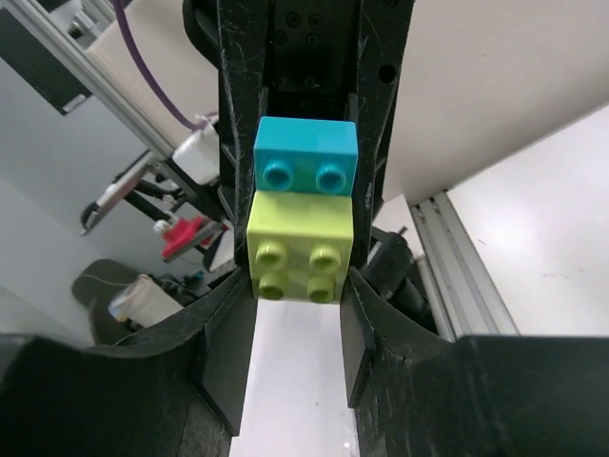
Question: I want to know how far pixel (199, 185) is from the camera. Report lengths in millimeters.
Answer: 530 mm

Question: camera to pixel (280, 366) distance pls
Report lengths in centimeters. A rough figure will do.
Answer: 62 cm

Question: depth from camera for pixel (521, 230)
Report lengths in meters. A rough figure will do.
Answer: 0.51 m

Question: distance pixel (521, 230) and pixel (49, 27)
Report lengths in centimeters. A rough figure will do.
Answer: 75 cm

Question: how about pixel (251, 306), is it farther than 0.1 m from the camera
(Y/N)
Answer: Y

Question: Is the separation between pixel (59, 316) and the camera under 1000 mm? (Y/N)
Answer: N

